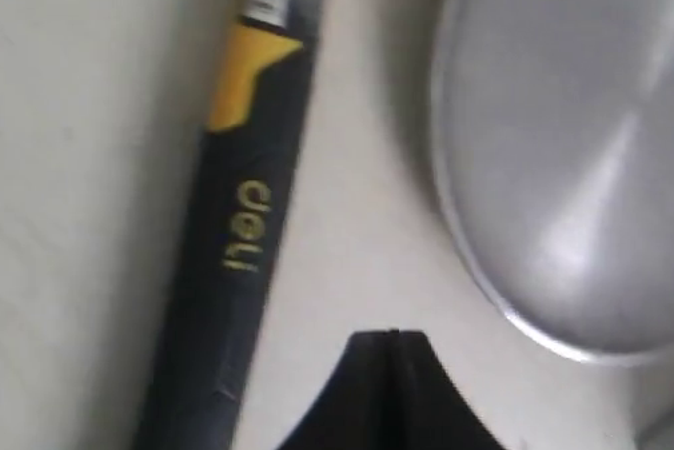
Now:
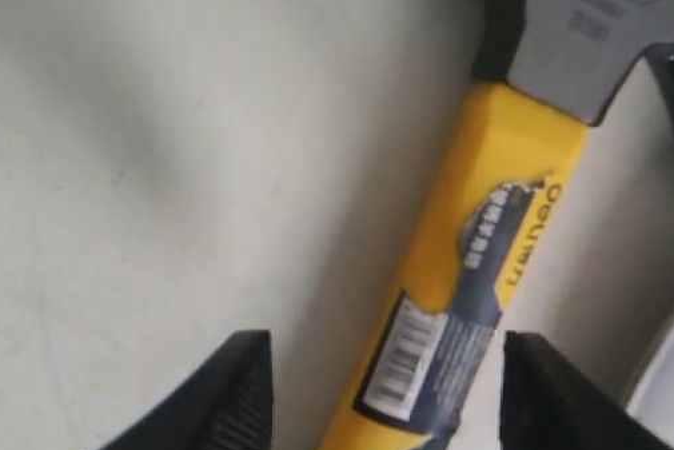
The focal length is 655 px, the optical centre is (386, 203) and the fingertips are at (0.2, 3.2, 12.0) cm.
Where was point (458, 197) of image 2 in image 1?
out of view
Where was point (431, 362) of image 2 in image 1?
out of view
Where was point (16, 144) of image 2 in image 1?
out of view
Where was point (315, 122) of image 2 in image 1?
out of view
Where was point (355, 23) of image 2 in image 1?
out of view
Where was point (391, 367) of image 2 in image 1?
out of view
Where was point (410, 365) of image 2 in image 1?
out of view
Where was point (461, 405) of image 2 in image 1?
[318, 21]
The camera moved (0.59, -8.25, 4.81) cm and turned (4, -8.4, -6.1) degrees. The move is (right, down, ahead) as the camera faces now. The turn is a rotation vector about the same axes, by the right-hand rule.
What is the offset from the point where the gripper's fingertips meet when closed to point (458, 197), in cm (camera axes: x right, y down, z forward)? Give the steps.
In image 1: out of view, so can't triangulate
Estimated depth ≈ 13.0 cm
Right of the camera = (x - centre x) × depth / focal length = (458 - 386) × 13.0 / 655 = 1.4 cm
Down from the camera = (y - centre y) × depth / focal length = (197 - 203) × 13.0 / 655 = -0.1 cm
Offset = (right, down, depth) - fingertips = (1.4, -0.1, 13.0) - (0.2, 3.2, 12.0) = (1.2, -3.3, 1.0) cm
Between the fingers? no
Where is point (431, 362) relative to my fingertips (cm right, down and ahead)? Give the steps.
In image 1: out of view, so can't triangulate
Estimated depth ≈ 13.5 cm
Right of the camera = (x - centre x) × depth / focal length = (431 - 386) × 13.5 / 655 = 0.9 cm
Down from the camera = (y - centre y) × depth / focal length = (362 - 203) × 13.5 / 655 = 3.3 cm
Offset = (right, down, depth) - fingertips = (0.9, 3.3, 13.5) - (0.2, 3.2, 12.0) = (0.7, 0.1, 1.5) cm
Between the fingers? maybe
